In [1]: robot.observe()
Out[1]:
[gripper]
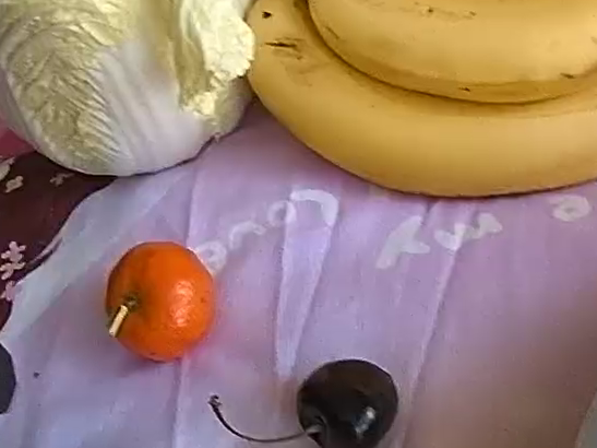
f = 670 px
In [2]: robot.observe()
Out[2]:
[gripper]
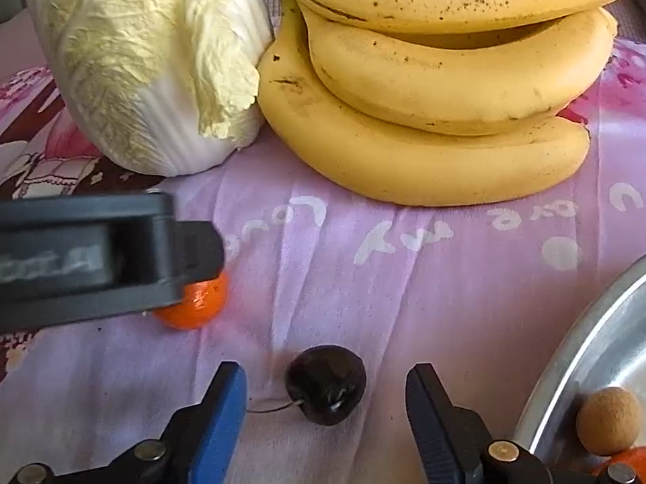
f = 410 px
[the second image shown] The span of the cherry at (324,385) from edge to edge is 2.7 centimetres.
